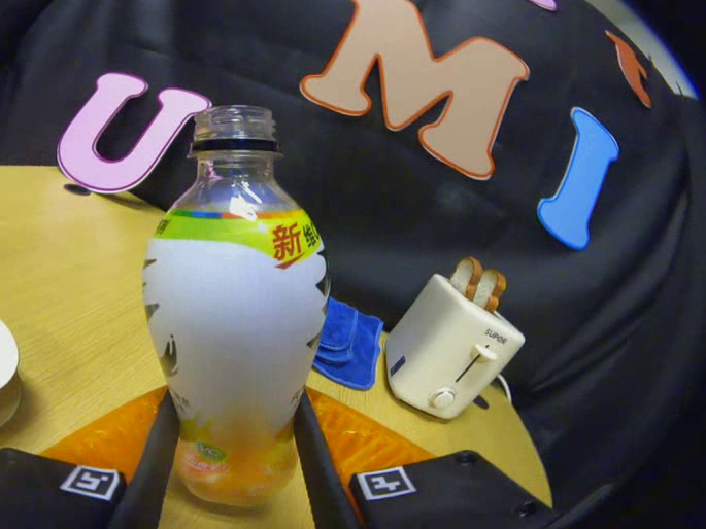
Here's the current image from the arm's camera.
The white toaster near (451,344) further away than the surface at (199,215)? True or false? true
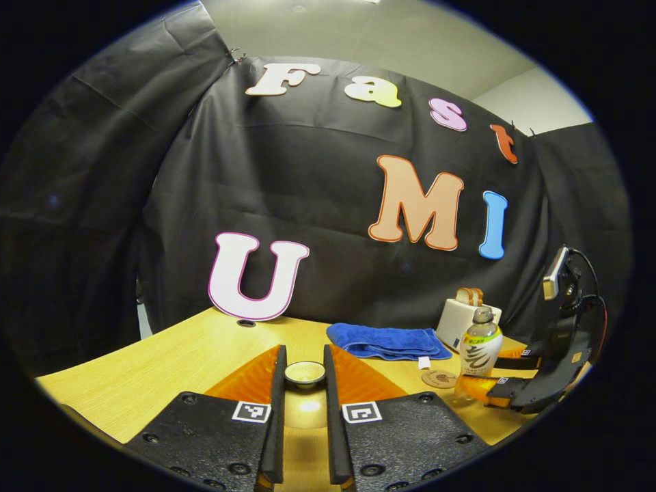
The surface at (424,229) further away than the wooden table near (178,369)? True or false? true
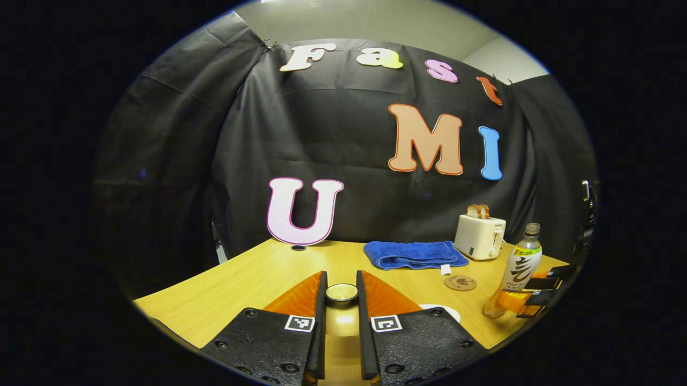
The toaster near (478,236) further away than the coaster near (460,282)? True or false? true
